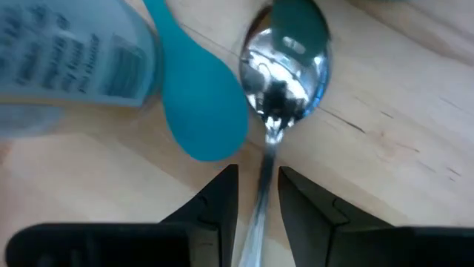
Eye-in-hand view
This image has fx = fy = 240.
<question>sideways move needed to align with the blue-labelled jar at x=75, y=59 (centimeters)?</question>
<answer>Left by 4.9 cm.</answer>
<question>Does the ray from the fingers go within 3 cm of the blue spoon at x=201, y=104?</question>
<answer>No.</answer>
<question>Is the metal spoon at x=285, y=62 left or right of the gripper, and by how much (centimeters)?</question>
<answer>Right by 1.1 cm.</answer>
<question>Tool tip moves 3 cm along its heading. Still short of the metal spoon at x=285, y=62 afterwards?</question>
<answer>No.</answer>
<question>Tell me the along-axis distance from the gripper's tips to the blue spoon at x=201, y=104. Measure in centimeters.</question>
<answer>~1.4 cm.</answer>
